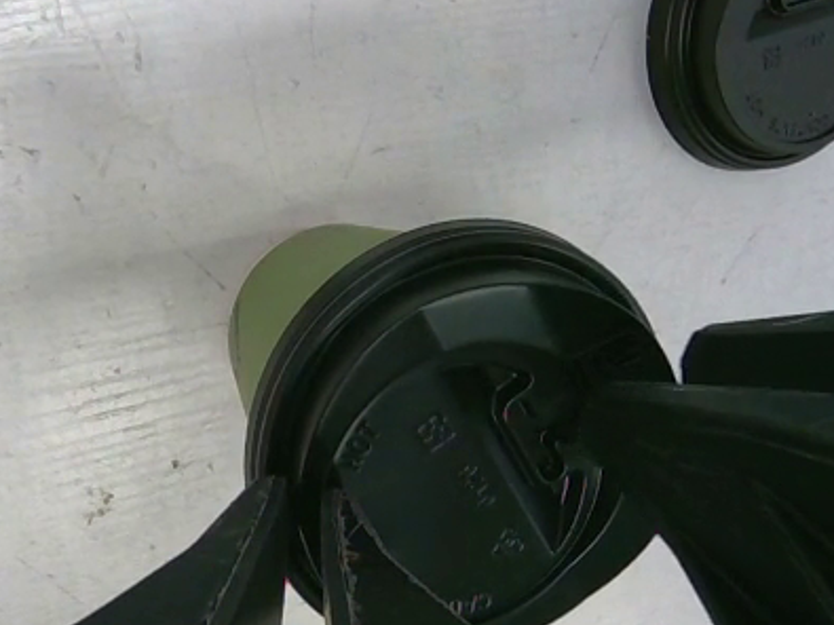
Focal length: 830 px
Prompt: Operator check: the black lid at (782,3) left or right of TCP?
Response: From what I can see, right.

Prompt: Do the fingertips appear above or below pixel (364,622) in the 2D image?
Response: In the 2D image, the fingertips are above pixel (364,622).

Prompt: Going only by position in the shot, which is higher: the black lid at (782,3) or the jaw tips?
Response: The black lid at (782,3) is higher in the shot.

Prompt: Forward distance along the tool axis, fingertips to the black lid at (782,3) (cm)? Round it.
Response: Looks like 18 cm.

